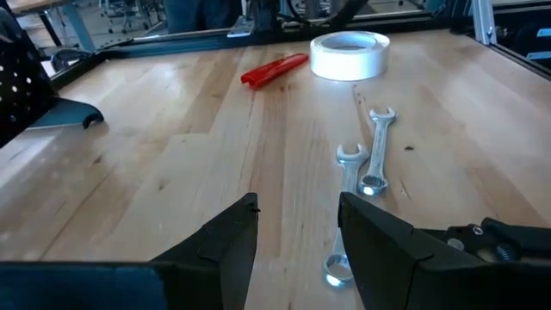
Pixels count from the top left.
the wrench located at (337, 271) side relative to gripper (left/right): right
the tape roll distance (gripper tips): 0.320 m
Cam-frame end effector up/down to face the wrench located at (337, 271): down
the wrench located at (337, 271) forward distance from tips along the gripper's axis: 0.040 m
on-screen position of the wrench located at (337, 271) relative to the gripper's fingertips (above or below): below
